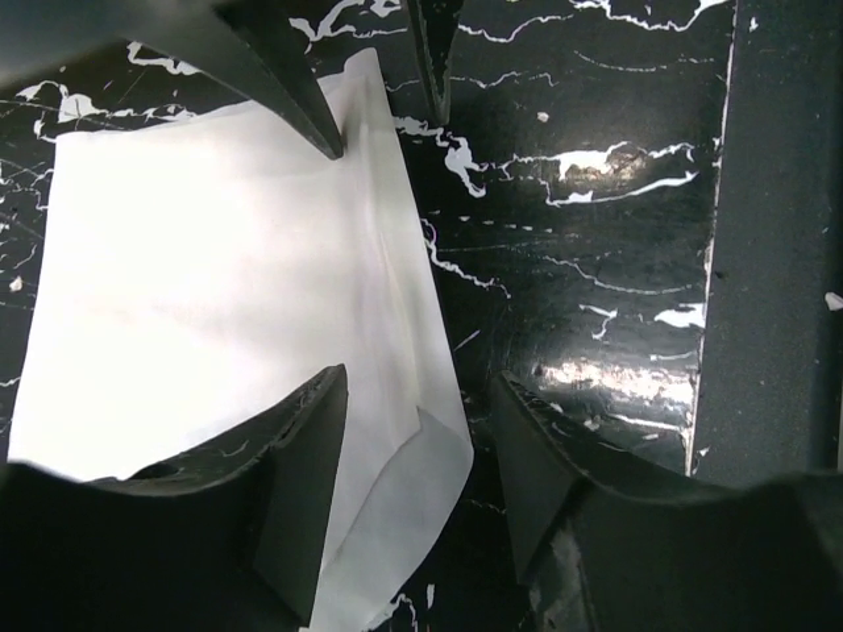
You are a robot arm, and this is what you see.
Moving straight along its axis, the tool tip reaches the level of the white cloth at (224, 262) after 5.4 centimeters.
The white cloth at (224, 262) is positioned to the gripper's left.
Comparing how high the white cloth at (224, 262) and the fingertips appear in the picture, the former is higher.
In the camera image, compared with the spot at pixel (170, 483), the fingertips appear higher.
